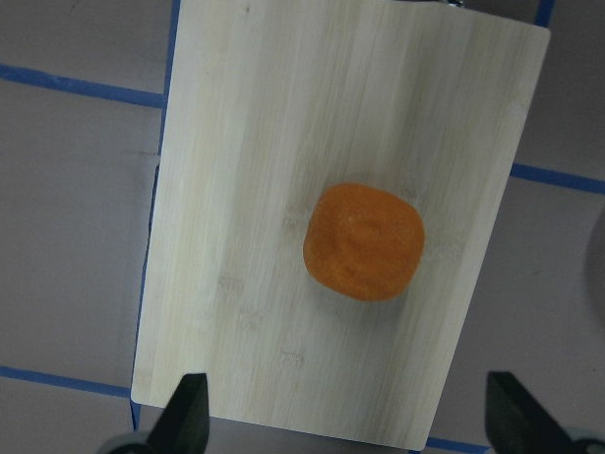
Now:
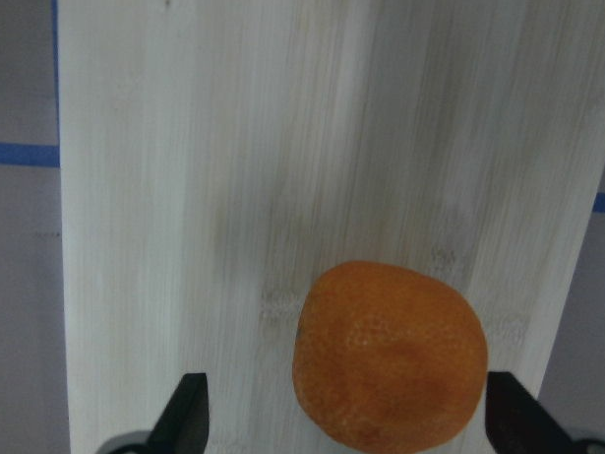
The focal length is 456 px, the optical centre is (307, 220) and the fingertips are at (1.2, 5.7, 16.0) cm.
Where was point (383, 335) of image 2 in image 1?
[361, 215]
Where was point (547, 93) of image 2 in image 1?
[482, 89]
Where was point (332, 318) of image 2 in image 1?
[332, 204]
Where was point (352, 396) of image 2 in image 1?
[339, 248]
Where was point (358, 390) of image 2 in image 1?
[343, 244]
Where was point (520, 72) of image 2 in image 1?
[465, 74]
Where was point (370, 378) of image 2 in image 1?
[351, 237]
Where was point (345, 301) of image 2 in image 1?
[341, 196]
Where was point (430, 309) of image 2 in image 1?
[392, 205]
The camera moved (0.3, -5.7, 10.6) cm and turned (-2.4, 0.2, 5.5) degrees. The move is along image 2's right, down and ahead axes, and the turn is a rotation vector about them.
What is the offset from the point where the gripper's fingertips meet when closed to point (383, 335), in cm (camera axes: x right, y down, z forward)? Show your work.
Same point in image 1: (361, 215)
Lens distortion: small
With the camera's turn undone = (361, 215) rotated by (2.4, -0.2, -5.5) degrees = (358, 191)
Parallax in y = 191 - 335 = -144 px
Pixels from centre = 191 - 220 = -29 px
Depth = (focal length * move down - pixels from centre * move ahead) / parallax = (456 * (-5.7) - (-29) * 10.6) / (-144) = (-2599.2 - (-307.4)) / (-144) = -2291.8 / (-144) = 15.9 cm
Right of the camera = (x - centre x) * depth / focal length = (383 - 307) * 15.9 / 456 = 2.7 cm
Down from the camera = (y - centre y) * depth / focal length = (335 - 220) * 15.9 / 456 = 4.0 cm
Offset = (right, down, depth) - fingertips = (2.7, 4.0, 15.9) - (1.2, 5.7, 16.0) = (1.5, -1.7, -0.1) cm
Would the fingertips close on that exact spot? maybe
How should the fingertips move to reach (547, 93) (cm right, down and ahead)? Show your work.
Same point in image 1: (482, 89)
Lens distortion: small
With the camera's turn undone = (482, 89) rotated by (2.4, -0.2, -5.5) degrees = (468, 52)
Parallax in x = 468 - 547 = -79 px
Pixels from centre = 468 - 307 = 161 px
Depth = (focal length * move right - pixels from centre * move ahead) / parallax = (456 * 0.3 - 161 * 10.6) / (-79) = (136.8 - 1706.6) / (-79) = -1569.8 / (-79) = 19.9 cm
Right of the camera = (x - centre x) * depth / focal length = (547 - 307) * 19.9 / 456 = 10.5 cm
Down from the camera = (y - centre y) * depth / focal length = (93 - 220) * 19.9 / 456 = -5.5 cm
Offset = (right, down, depth) - fingertips = (10.5, -5.5, 19.9) - (1.2, 5.7, 16.0) = (9.3, -11.2, 3.9) cm
Would the fingertips close on that exact spot? no
